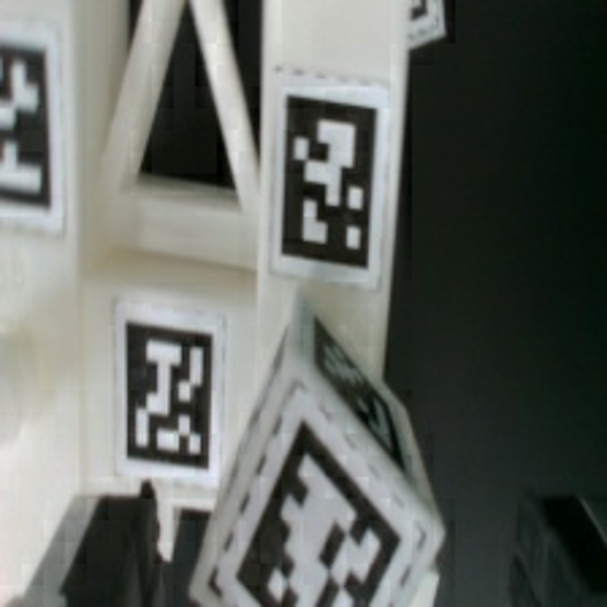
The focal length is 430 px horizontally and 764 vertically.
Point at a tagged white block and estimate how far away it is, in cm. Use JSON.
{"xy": [326, 497], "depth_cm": 6.9}
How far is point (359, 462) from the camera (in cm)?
6.8
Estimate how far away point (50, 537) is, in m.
0.10
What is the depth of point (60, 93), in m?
0.09
